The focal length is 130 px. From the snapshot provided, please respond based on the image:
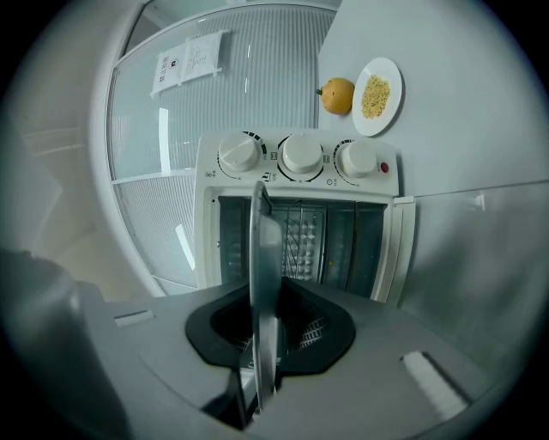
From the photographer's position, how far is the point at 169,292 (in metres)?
1.216

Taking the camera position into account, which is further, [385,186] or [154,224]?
[154,224]

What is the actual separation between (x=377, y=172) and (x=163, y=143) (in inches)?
37.80

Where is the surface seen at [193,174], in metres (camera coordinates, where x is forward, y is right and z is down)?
(0.627, -0.453, -0.227)

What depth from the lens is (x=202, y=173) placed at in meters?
0.125

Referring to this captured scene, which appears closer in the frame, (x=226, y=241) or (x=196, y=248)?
(x=196, y=248)

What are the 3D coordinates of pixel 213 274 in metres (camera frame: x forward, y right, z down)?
(0.135, -0.073, 0.068)

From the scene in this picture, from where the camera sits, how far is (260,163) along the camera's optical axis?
12.4cm

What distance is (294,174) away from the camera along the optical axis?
12.4 cm

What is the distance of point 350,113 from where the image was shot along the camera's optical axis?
24.5cm

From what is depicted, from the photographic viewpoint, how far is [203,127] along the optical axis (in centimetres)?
53.2

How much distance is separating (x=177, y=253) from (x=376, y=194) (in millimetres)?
1250

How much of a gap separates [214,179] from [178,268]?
128.7 cm

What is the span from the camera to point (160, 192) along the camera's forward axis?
67.7 centimetres

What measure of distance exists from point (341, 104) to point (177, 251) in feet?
4.191

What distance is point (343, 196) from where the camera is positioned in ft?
0.424

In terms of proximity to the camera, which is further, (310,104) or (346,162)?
(310,104)
